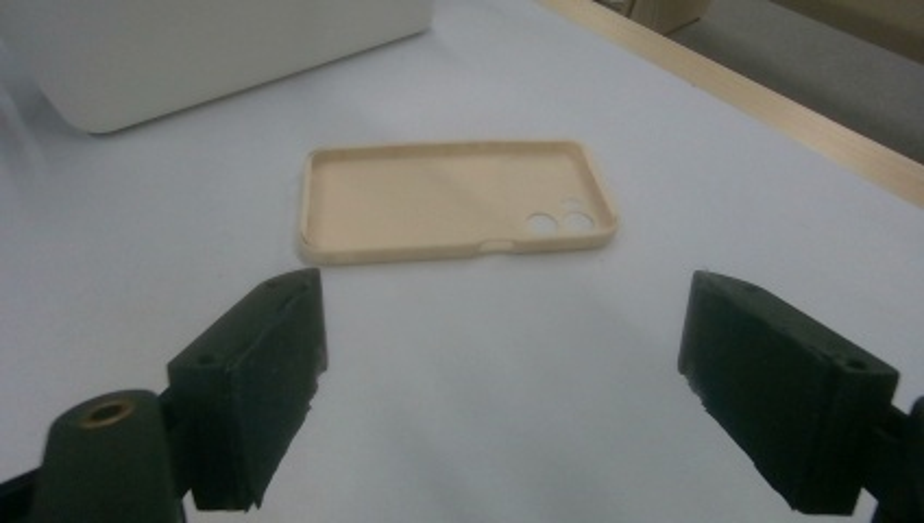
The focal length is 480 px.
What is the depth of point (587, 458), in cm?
18.7
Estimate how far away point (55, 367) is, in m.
0.193
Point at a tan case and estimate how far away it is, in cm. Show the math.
Pixel: (452, 197)
Opposite edges: (300, 208), (602, 192)
Span in the image = √((602 − 300)² + (208 − 192)²) = 302 px
True span ≈ 16.9 cm
Distance = focal length × true span / span in the image = 480 × 16.9 / 302 = 26.9 cm
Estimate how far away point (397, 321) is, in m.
0.219
